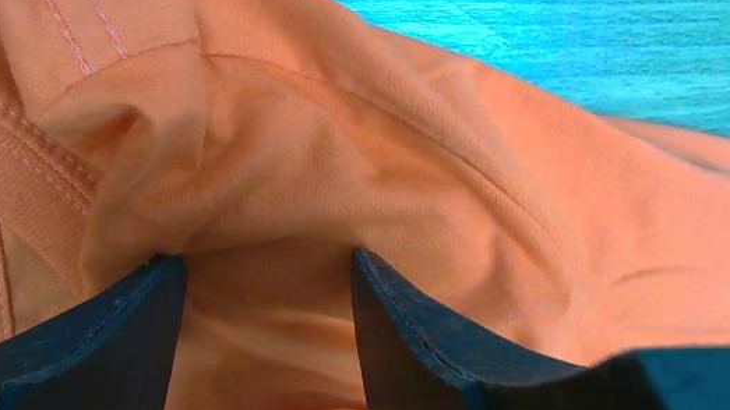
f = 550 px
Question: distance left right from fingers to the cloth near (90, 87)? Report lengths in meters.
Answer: left by 0.037 m

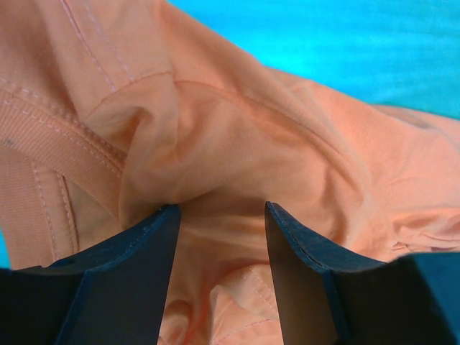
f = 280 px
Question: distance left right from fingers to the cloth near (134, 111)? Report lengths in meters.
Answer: left by 0.035 m

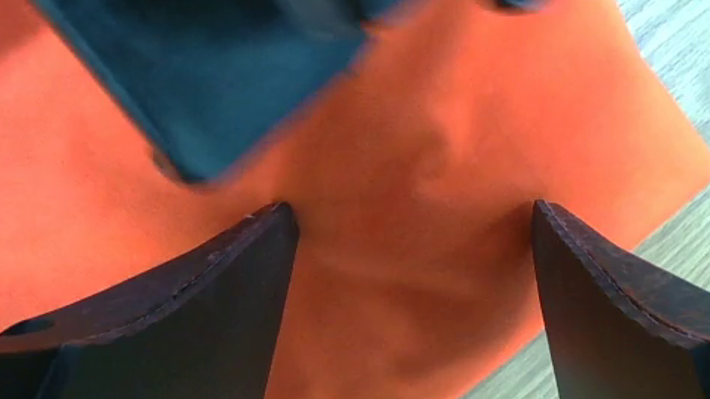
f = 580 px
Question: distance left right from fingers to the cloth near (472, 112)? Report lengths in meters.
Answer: right by 0.016 m

